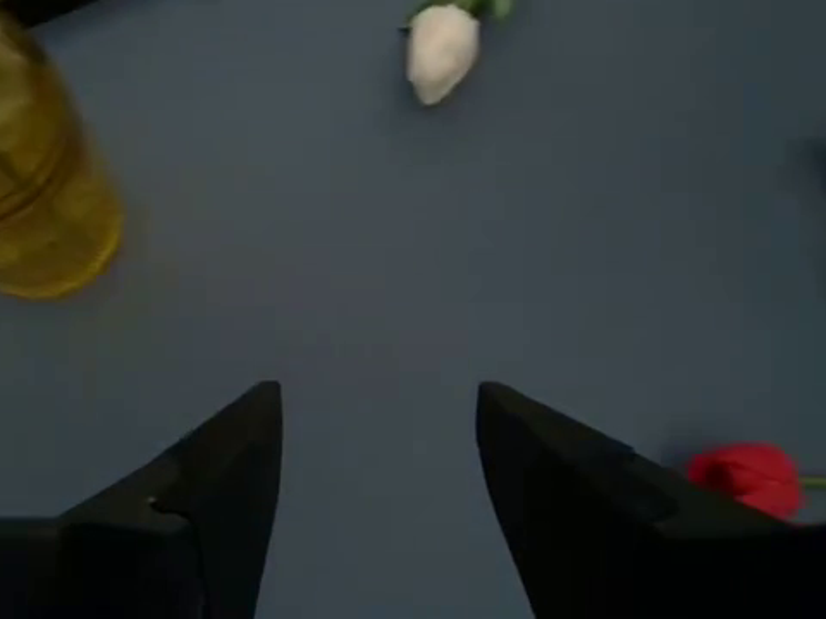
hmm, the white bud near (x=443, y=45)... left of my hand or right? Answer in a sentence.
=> To center on the white bud near (x=443, y=45), the arm must translate right.
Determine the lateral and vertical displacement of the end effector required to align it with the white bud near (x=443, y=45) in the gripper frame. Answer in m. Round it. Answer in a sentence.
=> Aligning the claw with the white bud near (x=443, y=45) in the gripper's own frame takes 0.04 meters to the right and 0.08 meters up.
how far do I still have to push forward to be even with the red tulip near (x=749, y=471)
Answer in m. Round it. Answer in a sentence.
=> In the gripper's forward direction, the gap from the tips to the red tulip near (x=749, y=471) measures 0.09 meters.
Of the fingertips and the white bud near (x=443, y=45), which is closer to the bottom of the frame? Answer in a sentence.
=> The fingertips are closer to the bottom edge than the white bud near (x=443, y=45).
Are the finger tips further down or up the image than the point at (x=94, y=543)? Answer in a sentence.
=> In the image, the finger tips appear further up.
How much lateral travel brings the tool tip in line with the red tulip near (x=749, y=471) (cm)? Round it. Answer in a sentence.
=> Measured left/right from the fingertips, the red tulip near (x=749, y=471) sits 15 centimeters to the right.
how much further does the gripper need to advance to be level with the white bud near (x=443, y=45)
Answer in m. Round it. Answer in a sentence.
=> The along-axis distance from the fingertips to the white bud near (x=443, y=45) works out to 0.18 meters.
